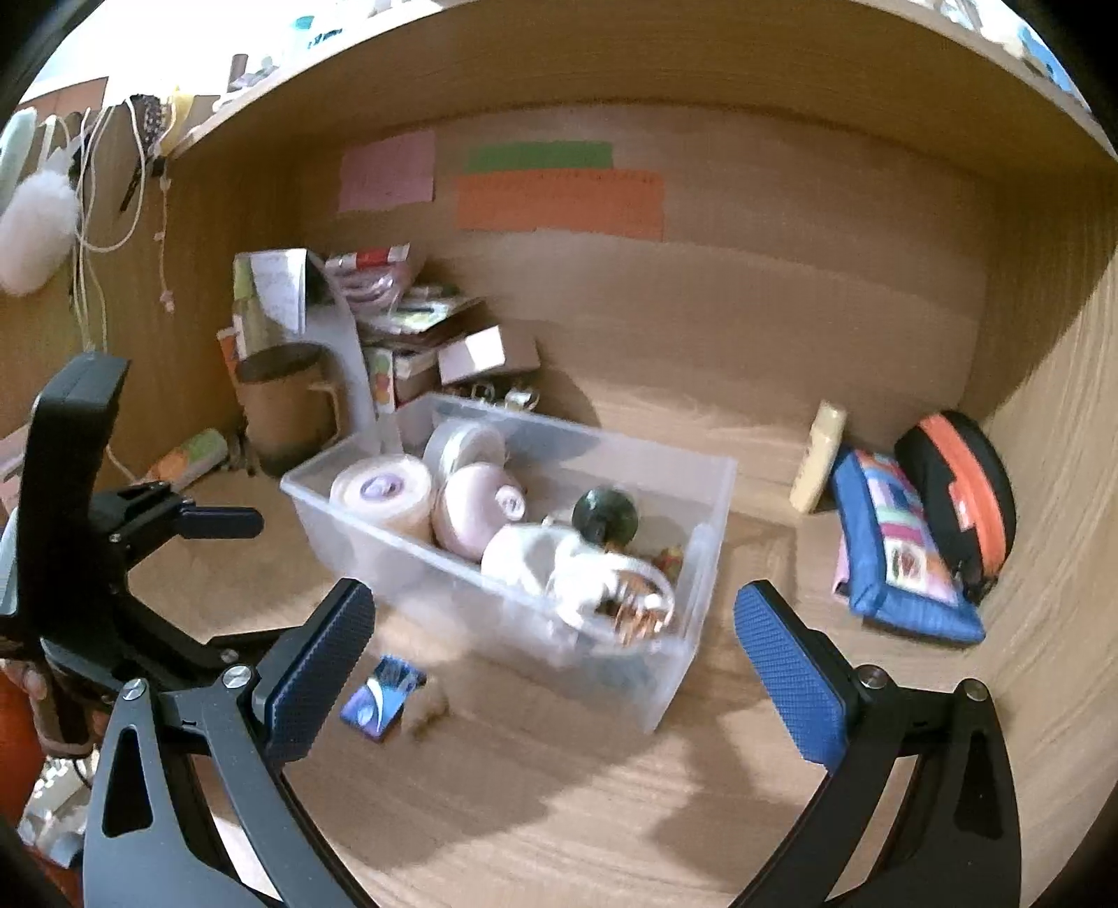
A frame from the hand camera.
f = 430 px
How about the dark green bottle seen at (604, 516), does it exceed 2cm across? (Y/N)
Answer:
Y
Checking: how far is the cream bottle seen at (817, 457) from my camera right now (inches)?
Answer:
~12.5in
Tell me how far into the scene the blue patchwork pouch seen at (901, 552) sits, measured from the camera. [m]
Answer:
~0.208m
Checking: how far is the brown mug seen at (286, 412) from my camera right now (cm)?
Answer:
~33.6cm
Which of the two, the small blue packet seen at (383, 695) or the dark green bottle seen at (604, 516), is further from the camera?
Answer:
the dark green bottle
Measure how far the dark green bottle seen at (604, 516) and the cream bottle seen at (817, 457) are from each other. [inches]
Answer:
~8.2in
